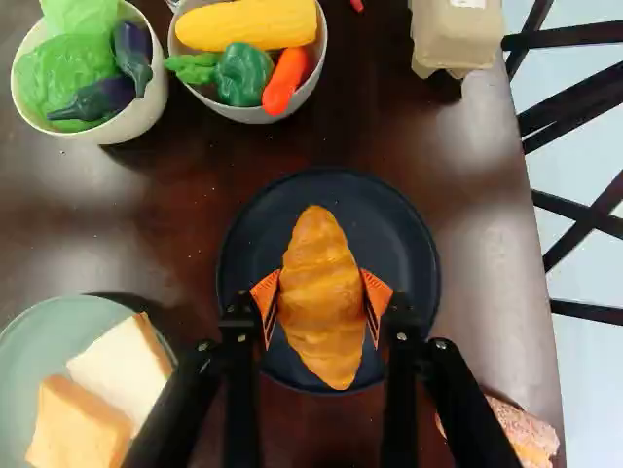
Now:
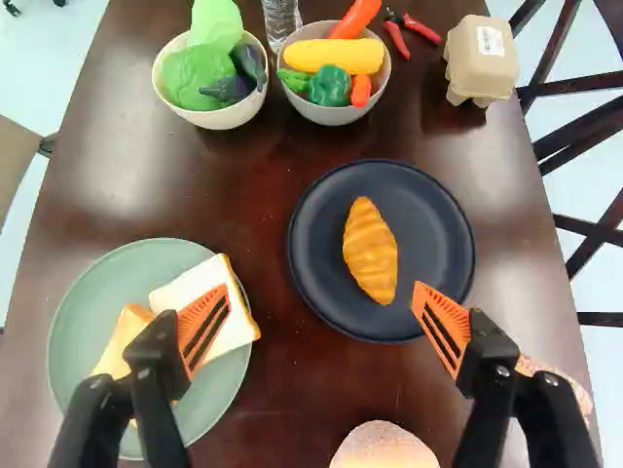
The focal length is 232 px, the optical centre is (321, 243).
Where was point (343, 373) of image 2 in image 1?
[295, 423]
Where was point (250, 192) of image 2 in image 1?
[169, 222]
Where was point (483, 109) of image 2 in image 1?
[458, 80]
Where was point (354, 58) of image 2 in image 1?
[273, 27]
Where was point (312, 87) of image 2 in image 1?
[221, 76]
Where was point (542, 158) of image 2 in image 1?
[532, 131]
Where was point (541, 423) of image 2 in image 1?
on the gripper
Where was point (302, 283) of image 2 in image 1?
hidden
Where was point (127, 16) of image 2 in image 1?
out of view
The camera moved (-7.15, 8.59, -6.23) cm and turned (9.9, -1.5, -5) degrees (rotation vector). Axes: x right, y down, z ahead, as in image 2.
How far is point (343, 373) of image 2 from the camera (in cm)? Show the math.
In image 1: (295, 423)
Lens distortion: small
Without the rotation = (295, 423) rotated by (-9.9, 1.5, 5) degrees = (277, 494)
Parallax in y = 494 − 373 = 121 px
Pixels from centre = 494 − 243 = 251 px
Depth = (focal length × move down − pixels from centre × move ahead) ÷ parallax = (232 × 8.59 − 251 × (-6.23)) ÷ 121 = (1992.88 − (-1563.73)) ÷ 121 = 3556.61 ÷ 121 = 29.4 cm
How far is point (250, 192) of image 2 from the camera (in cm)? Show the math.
In image 1: (169, 222)
Lens distortion: small
Without the rotation = (169, 222) rotated by (-9.9, 1.5, 5) degrees = (179, 250)
Parallax in x = 179 − 250 = -71 px
Pixels from centre = 179 − 321 = -142 px
Depth = (focal length × move right − pixels from centre × move ahead) ÷ parallax = (232 × (-7.15) − (-142) × (-6.23)) ÷ (-71) = (-1658.8 − 884.66) ÷ (-71) = -2543.46 ÷ (-71) = 35.8 cm
